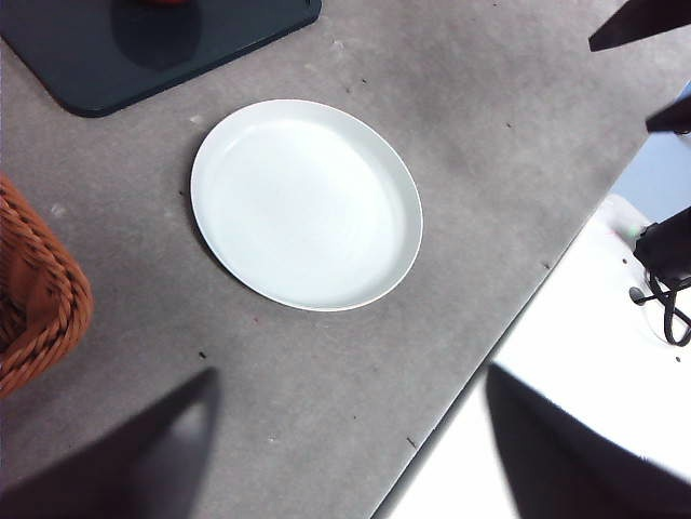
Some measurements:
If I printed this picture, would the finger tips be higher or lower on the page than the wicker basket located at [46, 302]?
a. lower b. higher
a.
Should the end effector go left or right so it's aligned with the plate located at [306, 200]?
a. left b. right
a.
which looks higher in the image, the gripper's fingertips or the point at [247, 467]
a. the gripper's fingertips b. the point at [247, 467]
a.
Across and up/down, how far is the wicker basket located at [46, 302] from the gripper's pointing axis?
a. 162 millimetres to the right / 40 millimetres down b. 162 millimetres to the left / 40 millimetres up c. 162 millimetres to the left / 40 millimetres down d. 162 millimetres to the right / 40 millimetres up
c.
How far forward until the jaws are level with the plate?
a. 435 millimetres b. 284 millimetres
b.
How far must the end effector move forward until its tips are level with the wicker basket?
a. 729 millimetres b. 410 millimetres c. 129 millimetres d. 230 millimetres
c.
